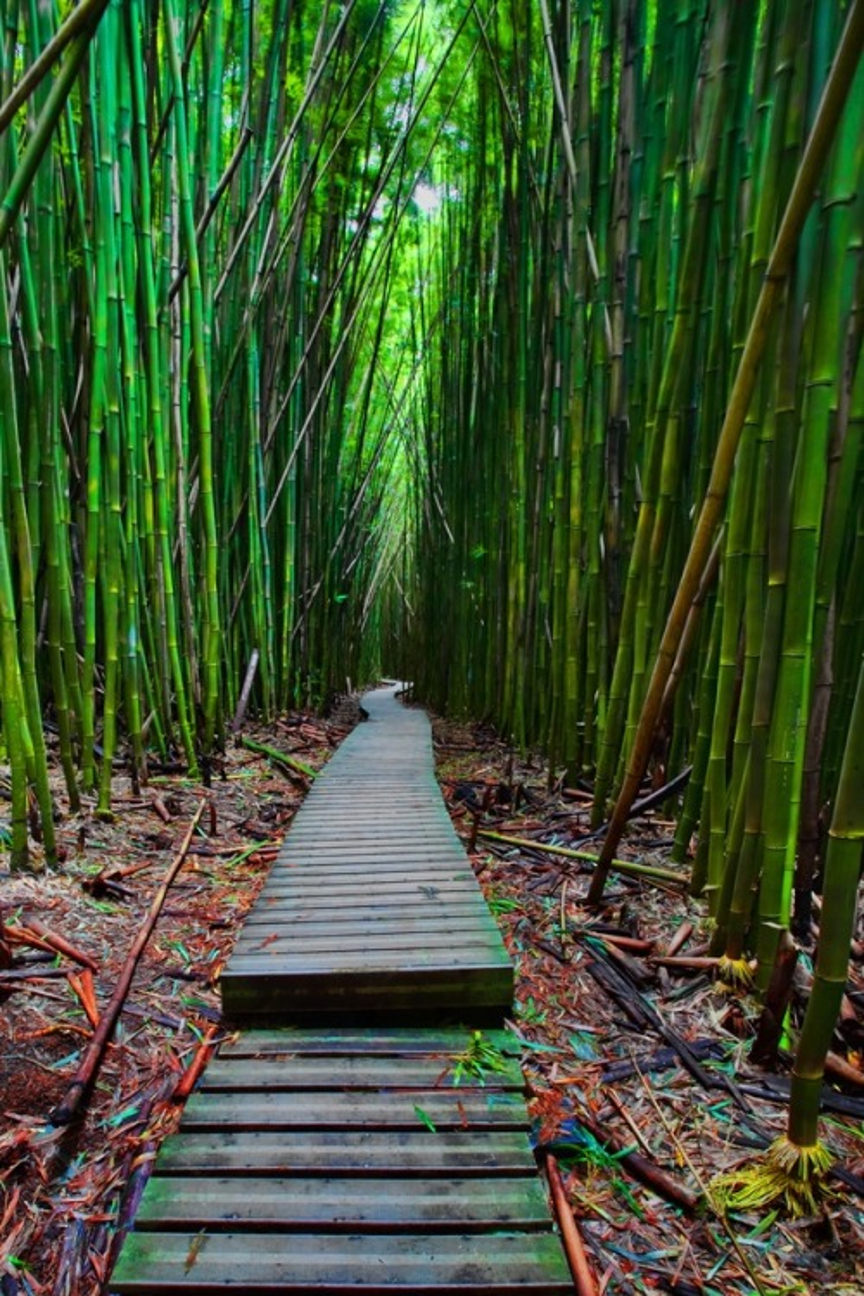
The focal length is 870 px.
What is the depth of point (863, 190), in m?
2.357
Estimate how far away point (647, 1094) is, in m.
2.382
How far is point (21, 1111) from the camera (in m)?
2.228
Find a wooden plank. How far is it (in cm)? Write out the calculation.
Position in the image: (343, 1203)
Opposite edges: (142, 1203), (546, 1203)
Apparent size = 546 - 142 = 404 px
Actual size: about 92.2 cm
Depth = focal length * actual size / apparent size = 870 * 92.2 / 404 = 198.5 cm
